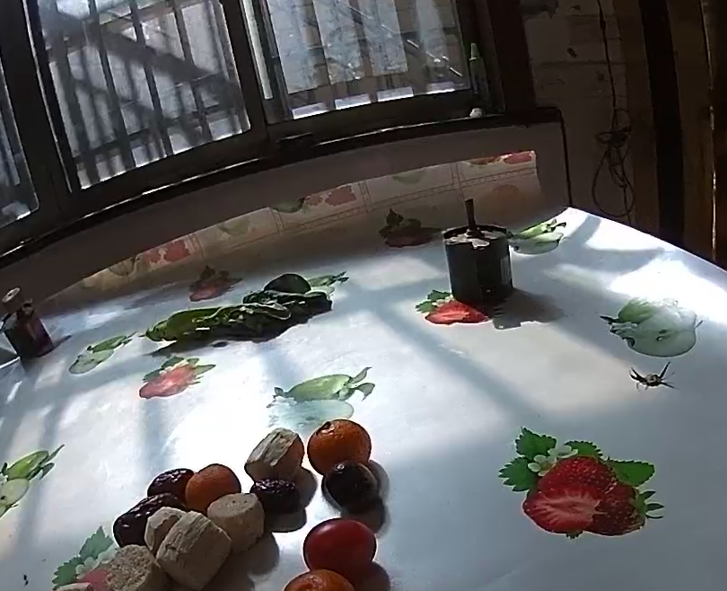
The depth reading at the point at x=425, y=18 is one hundred forty centimetres.
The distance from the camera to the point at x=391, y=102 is one hundred forty-four centimetres.
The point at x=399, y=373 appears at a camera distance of thirty-nine centimetres.
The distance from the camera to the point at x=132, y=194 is one hundred forty-five centimetres.
